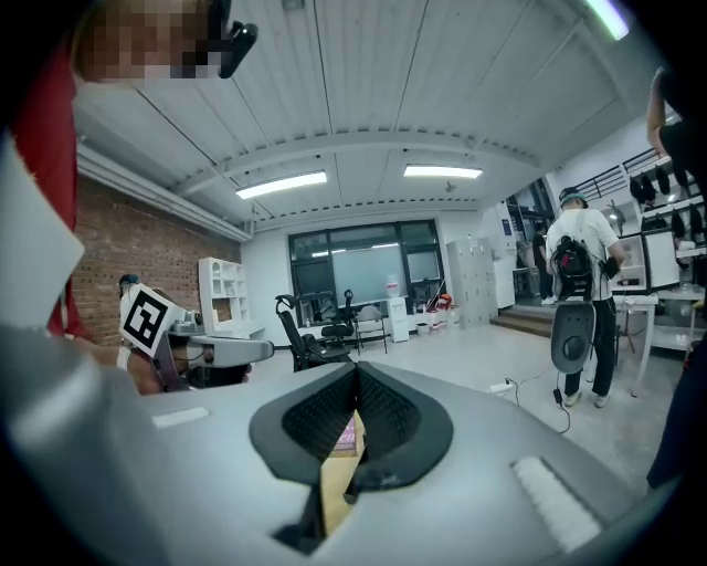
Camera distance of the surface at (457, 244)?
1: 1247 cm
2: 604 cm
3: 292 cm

3

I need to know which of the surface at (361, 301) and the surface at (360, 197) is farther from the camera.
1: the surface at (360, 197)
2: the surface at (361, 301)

2

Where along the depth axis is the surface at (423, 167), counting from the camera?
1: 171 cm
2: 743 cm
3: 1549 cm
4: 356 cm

1

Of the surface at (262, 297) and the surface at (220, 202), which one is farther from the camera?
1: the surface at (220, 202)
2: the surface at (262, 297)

2

